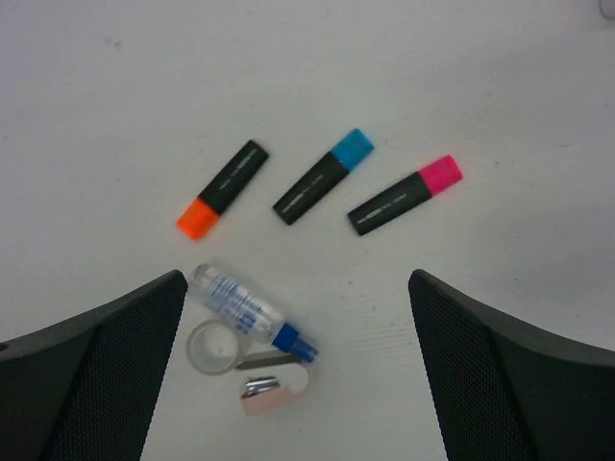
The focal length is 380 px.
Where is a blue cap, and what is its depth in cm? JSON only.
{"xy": [287, 337], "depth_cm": 31.9}
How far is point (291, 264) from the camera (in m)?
0.34
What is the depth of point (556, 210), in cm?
33.3
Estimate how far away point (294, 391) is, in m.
0.31
